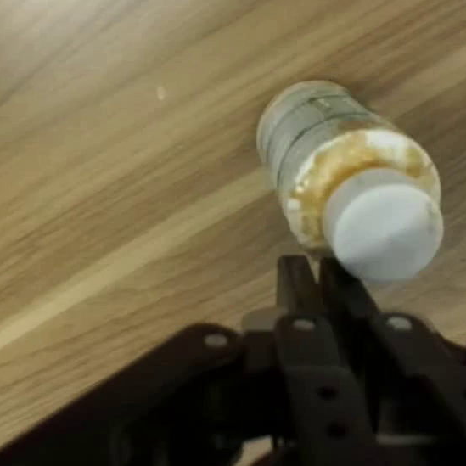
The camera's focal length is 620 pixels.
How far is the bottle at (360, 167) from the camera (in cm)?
16.1
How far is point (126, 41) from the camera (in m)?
0.228
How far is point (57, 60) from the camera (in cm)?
23.2
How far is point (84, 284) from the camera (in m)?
0.271
